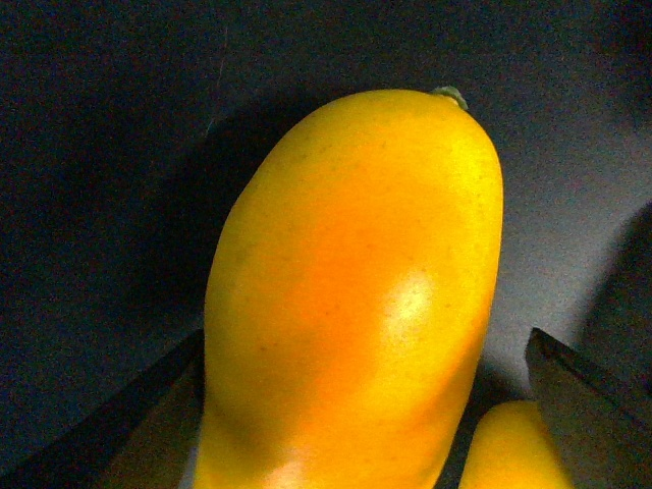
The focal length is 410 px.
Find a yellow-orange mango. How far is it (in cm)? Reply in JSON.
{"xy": [357, 233], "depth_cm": 6.6}
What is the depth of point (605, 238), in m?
0.111
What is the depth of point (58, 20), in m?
0.114
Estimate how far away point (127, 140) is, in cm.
11.6
